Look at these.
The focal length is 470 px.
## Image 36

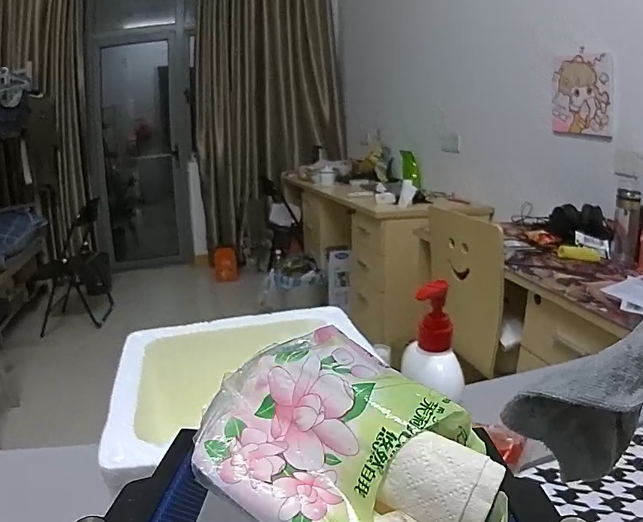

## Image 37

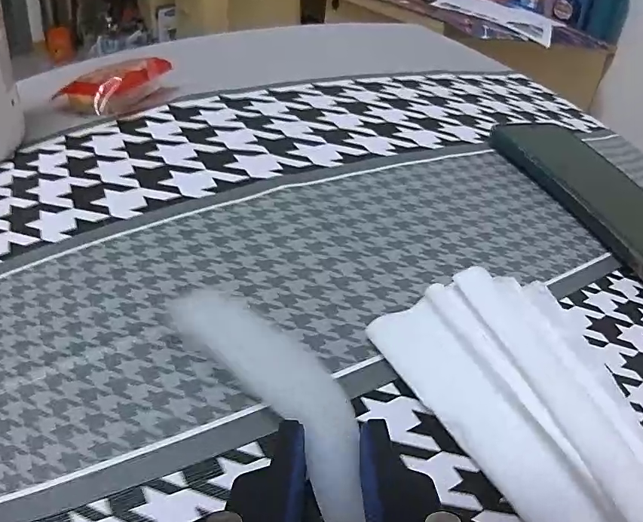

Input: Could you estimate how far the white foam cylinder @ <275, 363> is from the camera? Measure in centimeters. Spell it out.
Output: fourteen centimetres
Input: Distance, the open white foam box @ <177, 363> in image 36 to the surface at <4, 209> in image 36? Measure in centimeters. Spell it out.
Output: three hundred sixty-three centimetres
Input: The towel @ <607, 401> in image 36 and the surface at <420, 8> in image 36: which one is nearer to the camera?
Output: the towel @ <607, 401> in image 36
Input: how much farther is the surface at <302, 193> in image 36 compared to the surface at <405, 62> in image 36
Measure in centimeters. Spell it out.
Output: forty-six centimetres
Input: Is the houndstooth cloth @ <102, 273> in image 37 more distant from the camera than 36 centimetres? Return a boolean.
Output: false
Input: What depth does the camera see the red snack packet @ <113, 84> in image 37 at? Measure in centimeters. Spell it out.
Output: twenty-seven centimetres
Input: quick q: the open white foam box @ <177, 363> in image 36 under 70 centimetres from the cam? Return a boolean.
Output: true
